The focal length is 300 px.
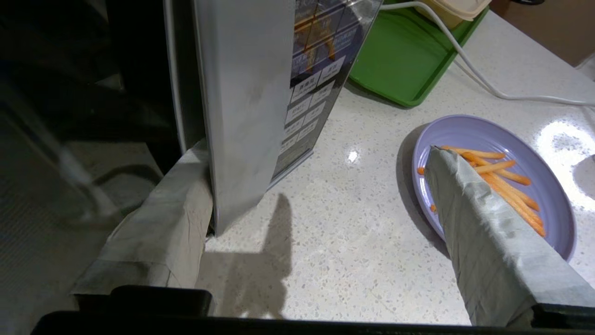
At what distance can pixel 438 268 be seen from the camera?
0.950 feet

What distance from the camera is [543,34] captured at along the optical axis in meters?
1.21

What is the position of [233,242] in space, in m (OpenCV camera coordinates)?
(-0.057, 0.064, 0.262)

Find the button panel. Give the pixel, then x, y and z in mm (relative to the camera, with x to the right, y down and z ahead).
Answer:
(308,88), at (6, -45, 166)

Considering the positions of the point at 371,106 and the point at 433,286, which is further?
the point at 371,106

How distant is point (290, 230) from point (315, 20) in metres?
0.20

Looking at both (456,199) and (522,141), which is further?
(522,141)

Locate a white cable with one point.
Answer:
(464, 57)

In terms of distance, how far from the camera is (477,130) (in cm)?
36.6

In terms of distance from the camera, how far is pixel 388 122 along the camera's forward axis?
36.6 centimetres

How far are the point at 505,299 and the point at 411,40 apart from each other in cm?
44.0

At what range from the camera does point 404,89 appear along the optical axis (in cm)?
38.7

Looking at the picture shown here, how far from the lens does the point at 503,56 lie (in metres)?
0.48

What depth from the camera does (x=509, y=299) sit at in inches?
2.86

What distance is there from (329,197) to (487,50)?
1.273 ft

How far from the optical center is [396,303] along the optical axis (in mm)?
265

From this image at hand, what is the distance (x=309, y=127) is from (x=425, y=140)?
0.18 metres

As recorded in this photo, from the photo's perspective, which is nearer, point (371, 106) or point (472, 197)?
point (472, 197)

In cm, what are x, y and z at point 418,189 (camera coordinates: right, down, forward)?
(12.3, 2.0, 30.5)
